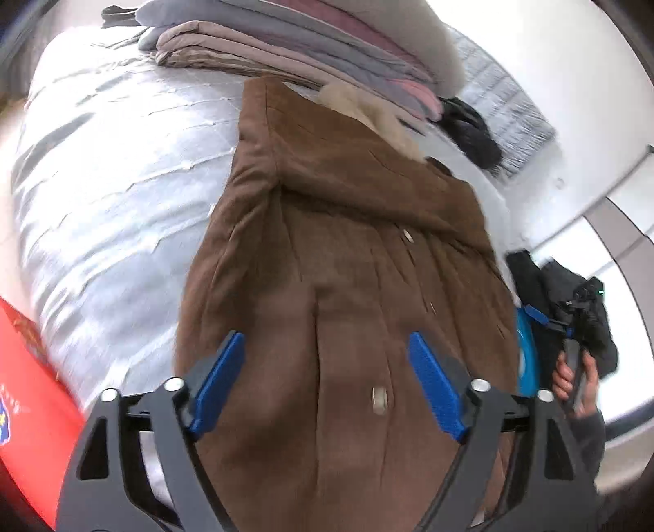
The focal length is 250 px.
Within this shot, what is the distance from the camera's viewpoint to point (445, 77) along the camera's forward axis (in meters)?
0.602

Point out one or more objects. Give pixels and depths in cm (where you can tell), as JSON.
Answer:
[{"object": "large brown coat", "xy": [348, 254]}, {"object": "red box", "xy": [29, 389]}, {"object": "dark bag", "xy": [564, 295]}, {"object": "cream fur collar", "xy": [368, 111], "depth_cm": 51.0}, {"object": "white quilted bed", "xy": [102, 184]}]

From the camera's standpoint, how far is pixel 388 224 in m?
0.344

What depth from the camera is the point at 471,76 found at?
1195mm

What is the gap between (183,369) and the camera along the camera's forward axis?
0.118 meters

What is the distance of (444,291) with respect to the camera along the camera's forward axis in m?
0.341

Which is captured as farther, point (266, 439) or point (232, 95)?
point (232, 95)

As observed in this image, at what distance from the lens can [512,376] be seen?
1.031ft

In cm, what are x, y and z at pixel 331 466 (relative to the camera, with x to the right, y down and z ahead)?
(0.4, 14.0, 13.7)

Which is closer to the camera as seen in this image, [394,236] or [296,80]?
[394,236]

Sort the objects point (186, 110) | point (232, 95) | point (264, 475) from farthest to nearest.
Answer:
point (232, 95) → point (186, 110) → point (264, 475)

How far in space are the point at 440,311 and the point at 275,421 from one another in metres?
0.258

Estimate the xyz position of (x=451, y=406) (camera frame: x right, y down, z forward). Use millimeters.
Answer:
(41, 45, 65)

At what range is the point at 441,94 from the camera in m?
0.685

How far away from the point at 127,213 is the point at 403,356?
280 mm

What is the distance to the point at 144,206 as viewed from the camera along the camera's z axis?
175 millimetres

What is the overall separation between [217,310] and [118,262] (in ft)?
0.325

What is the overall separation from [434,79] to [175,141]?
82.4 cm
